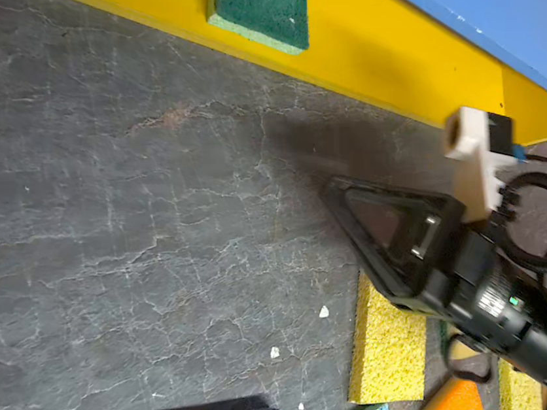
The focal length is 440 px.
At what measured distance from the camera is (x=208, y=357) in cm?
30.3

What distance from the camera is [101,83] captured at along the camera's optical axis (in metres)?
0.292

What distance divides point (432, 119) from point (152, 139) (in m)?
0.275

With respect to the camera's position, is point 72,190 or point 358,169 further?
point 358,169

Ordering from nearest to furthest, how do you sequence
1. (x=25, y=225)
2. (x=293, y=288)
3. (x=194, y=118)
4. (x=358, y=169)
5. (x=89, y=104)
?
1. (x=25, y=225)
2. (x=89, y=104)
3. (x=194, y=118)
4. (x=293, y=288)
5. (x=358, y=169)

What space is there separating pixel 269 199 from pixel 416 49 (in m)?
0.228

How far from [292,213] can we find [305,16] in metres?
0.139

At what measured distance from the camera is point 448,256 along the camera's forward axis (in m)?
0.250

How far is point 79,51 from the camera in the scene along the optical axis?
0.288m

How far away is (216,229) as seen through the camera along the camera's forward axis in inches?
12.42

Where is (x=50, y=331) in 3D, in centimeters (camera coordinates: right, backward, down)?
(-10.4, -26.6, 5.8)

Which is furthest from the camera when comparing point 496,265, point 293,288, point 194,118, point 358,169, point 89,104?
point 358,169

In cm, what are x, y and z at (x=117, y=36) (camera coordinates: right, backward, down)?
(-8.7, -29.9, -9.5)

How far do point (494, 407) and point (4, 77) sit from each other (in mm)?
495

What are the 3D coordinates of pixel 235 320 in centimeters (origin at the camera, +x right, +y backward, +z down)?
(-2.1, -31.5, 7.1)

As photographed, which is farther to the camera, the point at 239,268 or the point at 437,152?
the point at 437,152

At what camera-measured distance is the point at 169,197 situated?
30.3cm

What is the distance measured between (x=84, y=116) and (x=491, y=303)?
0.829 feet

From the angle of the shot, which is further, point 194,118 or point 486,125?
point 194,118

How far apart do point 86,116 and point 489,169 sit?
0.791 ft

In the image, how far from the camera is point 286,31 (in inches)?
12.78

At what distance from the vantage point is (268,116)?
0.347 metres

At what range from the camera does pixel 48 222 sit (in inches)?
10.64
